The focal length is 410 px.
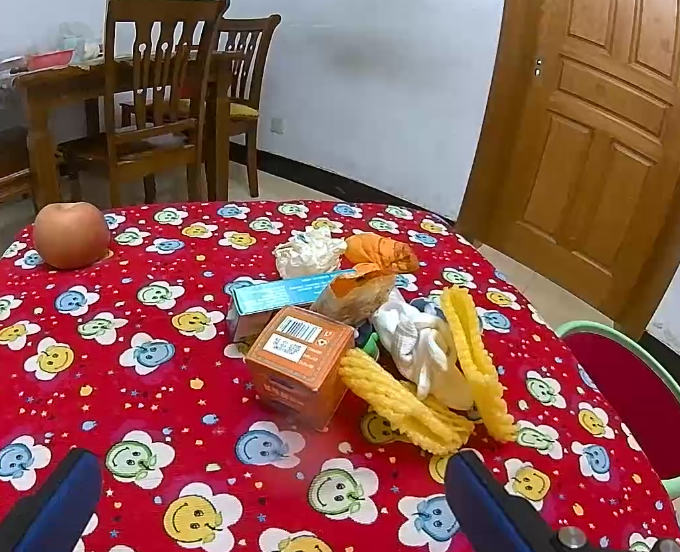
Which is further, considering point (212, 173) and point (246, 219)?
point (212, 173)

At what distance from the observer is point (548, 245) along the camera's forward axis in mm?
1765

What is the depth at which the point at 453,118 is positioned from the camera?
163.9 cm

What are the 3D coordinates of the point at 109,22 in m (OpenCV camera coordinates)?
(-0.553, -0.697, 0.791)

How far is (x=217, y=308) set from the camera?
30.5cm

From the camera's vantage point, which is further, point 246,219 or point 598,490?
point 246,219

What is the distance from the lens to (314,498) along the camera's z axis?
18.1cm

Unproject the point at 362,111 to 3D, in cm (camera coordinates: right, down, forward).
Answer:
(13.1, -80.2, 187.5)

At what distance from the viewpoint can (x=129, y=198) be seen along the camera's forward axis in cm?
177.4

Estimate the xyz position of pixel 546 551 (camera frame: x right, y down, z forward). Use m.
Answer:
(0.044, 0.052, 0.060)

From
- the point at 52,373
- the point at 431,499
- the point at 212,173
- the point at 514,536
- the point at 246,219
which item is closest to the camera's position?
the point at 514,536

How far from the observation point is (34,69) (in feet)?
3.413

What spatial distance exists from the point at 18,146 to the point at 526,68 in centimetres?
223.4

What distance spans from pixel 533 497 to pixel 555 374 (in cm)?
13.3

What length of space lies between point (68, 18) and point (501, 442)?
251.5cm

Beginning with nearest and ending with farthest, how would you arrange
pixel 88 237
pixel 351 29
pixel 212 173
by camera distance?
pixel 88 237
pixel 212 173
pixel 351 29

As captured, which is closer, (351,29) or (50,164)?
(50,164)

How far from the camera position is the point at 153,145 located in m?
1.204

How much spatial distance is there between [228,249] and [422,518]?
0.981ft

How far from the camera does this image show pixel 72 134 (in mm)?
1958

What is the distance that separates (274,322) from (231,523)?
0.109 meters

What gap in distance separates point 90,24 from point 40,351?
2313mm

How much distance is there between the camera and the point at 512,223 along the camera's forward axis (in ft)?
6.077
